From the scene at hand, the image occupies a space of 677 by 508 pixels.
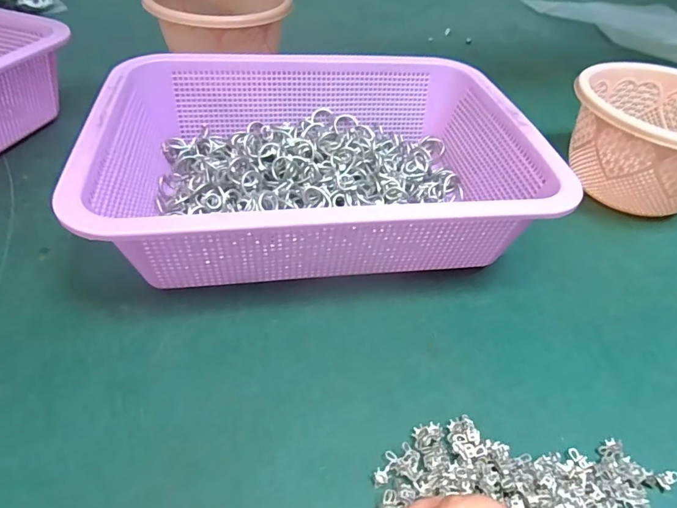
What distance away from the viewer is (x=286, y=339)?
0.28 metres

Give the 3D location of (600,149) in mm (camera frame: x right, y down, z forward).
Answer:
(212, -85, 365)

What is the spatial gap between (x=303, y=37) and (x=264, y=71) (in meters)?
0.32

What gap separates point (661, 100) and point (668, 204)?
4.82 inches

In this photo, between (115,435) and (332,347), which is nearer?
(115,435)

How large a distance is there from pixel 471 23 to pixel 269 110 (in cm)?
49.1

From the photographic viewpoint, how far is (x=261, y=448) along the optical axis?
231 mm

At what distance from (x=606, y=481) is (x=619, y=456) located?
18 millimetres

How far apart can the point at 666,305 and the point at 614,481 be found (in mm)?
156

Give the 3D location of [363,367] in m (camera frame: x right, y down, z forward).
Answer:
(0.015, 0.067, 0.269)

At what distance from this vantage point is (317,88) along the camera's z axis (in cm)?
40.6

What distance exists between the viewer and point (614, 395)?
265 millimetres

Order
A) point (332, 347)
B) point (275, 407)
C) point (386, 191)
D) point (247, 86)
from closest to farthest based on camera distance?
point (275, 407)
point (332, 347)
point (386, 191)
point (247, 86)

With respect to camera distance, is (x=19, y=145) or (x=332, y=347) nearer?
(x=332, y=347)

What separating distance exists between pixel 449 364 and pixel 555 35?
0.65 metres

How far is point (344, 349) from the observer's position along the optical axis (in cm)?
27.6

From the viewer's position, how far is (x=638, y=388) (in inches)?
10.62

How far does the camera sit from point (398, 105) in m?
0.42

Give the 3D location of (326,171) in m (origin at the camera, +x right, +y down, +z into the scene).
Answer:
(-0.010, -0.064, 0.352)

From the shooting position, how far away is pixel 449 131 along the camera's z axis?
40.8 centimetres

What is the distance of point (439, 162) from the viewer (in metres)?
0.42

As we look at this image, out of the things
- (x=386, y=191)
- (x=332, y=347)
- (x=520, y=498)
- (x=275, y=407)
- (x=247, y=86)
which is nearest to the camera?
(x=520, y=498)

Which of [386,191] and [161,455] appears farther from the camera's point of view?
[386,191]
